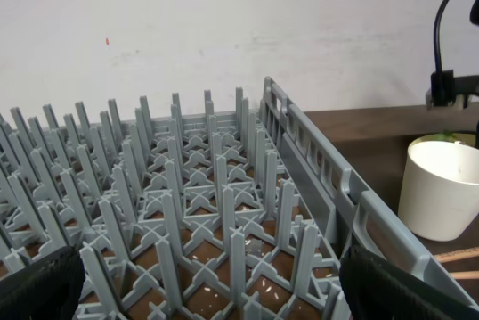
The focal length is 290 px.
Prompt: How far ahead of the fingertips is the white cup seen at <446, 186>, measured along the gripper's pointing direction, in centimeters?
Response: 15.5

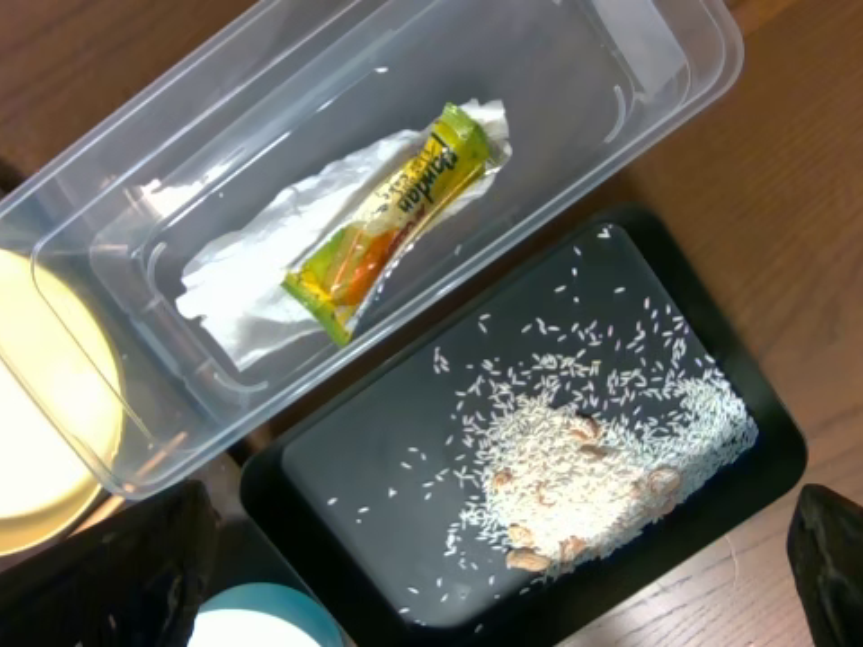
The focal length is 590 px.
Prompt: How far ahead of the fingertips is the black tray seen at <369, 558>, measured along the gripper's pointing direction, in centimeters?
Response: 19.5

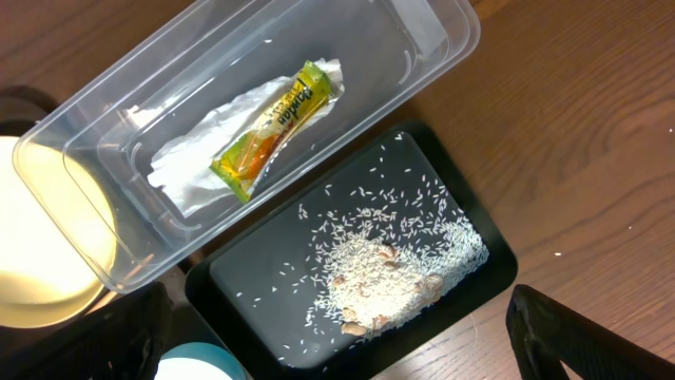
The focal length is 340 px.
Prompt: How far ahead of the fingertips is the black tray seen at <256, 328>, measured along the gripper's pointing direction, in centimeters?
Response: 19.4

